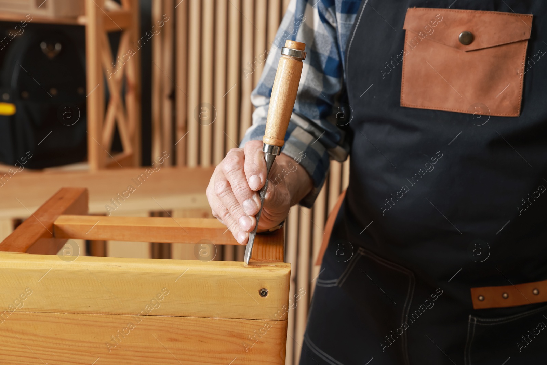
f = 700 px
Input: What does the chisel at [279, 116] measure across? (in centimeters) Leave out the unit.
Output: 2.5
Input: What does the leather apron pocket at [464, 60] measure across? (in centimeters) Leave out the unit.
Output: 16.9
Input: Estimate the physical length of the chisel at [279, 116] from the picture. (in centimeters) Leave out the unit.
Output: 25.4
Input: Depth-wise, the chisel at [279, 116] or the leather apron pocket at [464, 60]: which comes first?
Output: chisel
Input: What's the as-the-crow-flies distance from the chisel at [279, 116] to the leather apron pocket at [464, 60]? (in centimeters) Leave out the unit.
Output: 30.3
